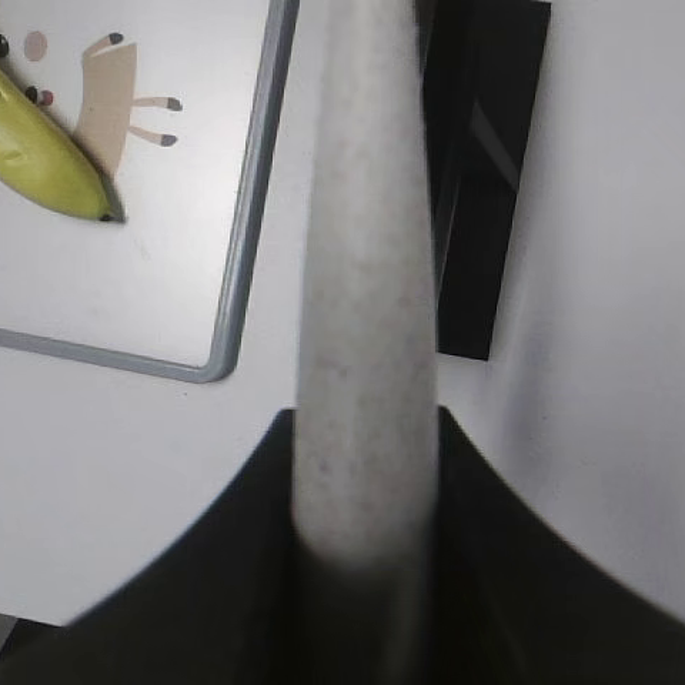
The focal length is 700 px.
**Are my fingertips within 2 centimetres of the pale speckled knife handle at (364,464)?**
No

